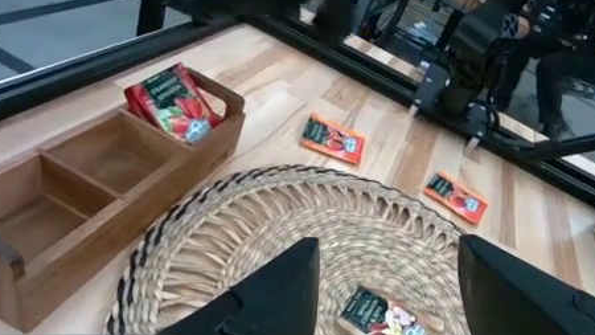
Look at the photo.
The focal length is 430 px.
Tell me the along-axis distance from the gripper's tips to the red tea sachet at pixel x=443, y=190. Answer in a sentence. I'd say 40 cm.
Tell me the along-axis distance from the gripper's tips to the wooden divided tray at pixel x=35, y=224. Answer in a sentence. I'd say 17 cm.
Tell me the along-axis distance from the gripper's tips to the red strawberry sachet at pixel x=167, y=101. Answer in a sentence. I'd say 28 cm.
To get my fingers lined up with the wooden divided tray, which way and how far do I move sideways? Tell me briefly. Approximately 23 cm left.
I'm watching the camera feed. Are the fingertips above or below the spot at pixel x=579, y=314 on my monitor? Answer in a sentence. In the photo, the fingertips are above the spot at pixel x=579, y=314.
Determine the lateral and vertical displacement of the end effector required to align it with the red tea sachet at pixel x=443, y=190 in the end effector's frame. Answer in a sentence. It's 10 cm right and 14 cm down in the gripper's frame.
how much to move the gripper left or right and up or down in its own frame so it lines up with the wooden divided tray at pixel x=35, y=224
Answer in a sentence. You'd move 23 cm left and 7 cm down.
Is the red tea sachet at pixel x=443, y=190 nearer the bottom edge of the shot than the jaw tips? No.
